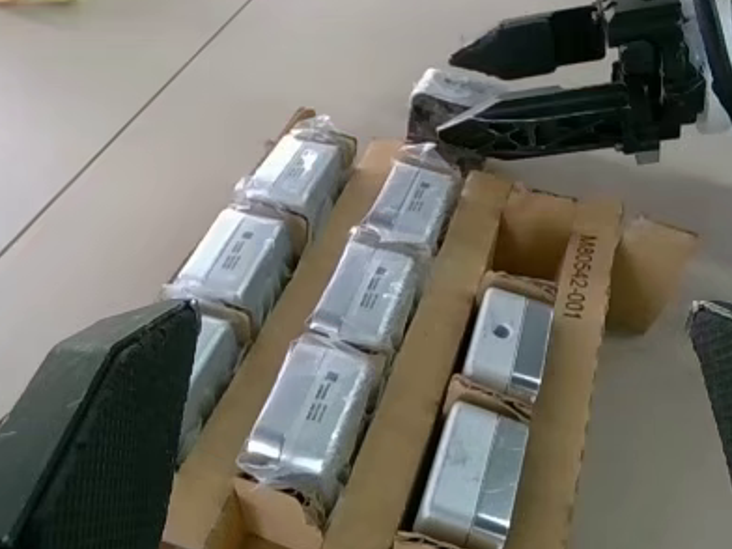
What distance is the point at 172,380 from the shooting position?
9.1 centimetres

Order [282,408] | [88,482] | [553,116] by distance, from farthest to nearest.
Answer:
[553,116] > [282,408] > [88,482]

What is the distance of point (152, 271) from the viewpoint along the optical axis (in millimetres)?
282

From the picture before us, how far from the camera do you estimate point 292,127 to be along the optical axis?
0.284m

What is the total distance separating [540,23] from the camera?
0.313 m

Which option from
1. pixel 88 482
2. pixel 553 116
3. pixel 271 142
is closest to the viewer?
pixel 88 482

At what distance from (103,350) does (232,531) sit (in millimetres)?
141

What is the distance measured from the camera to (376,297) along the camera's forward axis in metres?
0.227

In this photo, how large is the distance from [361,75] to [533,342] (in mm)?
215

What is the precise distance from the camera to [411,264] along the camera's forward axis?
0.238 metres

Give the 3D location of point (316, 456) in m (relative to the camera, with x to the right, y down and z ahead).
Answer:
(-0.012, 0.047, 0.190)

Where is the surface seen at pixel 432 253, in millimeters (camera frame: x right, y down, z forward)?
(22, -7, 248)

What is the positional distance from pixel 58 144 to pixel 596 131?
0.750 feet

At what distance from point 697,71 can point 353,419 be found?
0.555 feet

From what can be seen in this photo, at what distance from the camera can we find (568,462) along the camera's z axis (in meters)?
0.202

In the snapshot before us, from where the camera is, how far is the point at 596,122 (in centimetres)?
27.2

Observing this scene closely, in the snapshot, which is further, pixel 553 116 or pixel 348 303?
pixel 553 116

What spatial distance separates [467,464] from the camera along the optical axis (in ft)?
0.633

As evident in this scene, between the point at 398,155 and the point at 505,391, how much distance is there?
103 mm

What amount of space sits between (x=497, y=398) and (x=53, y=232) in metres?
0.187

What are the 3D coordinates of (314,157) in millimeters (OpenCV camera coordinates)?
(-18, -43, 271)

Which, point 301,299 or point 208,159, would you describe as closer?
point 301,299

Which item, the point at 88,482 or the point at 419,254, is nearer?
the point at 88,482
